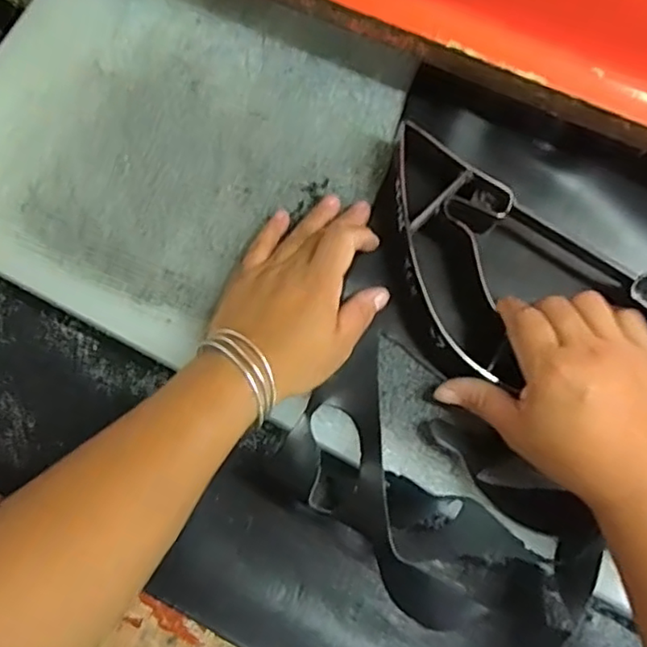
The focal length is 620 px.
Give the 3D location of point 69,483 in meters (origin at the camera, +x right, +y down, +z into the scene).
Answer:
(-0.141, 0.088, 0.328)

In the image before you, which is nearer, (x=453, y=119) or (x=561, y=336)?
(x=561, y=336)

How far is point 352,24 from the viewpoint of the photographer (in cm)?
43.8

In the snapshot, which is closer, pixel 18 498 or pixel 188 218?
pixel 18 498

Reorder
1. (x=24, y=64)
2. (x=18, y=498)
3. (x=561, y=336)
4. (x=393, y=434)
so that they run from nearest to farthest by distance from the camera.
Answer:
(x=18, y=498)
(x=561, y=336)
(x=393, y=434)
(x=24, y=64)

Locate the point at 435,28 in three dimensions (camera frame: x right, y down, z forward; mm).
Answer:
(72, -194, 417)

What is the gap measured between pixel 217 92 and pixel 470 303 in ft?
0.818

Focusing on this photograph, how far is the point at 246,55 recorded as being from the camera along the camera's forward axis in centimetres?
48.5

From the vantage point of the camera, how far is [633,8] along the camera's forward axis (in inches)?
14.56

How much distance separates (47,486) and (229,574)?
152mm

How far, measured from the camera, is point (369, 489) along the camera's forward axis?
0.396 meters

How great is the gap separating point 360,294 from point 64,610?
25.9 cm

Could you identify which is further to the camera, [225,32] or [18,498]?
[225,32]

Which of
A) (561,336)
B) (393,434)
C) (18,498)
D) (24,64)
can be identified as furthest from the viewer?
(24,64)

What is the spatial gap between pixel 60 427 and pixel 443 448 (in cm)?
26.9

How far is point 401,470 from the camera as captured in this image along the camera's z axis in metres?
0.412

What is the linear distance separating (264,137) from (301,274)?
136mm

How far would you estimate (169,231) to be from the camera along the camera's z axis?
0.447 metres

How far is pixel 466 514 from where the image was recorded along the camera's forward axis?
395 mm

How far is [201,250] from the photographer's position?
44.3 centimetres

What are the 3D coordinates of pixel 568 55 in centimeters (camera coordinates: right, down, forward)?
(15.0, -16.7, 40.5)

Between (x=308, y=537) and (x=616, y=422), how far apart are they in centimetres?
20.9

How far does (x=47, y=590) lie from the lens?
302 mm
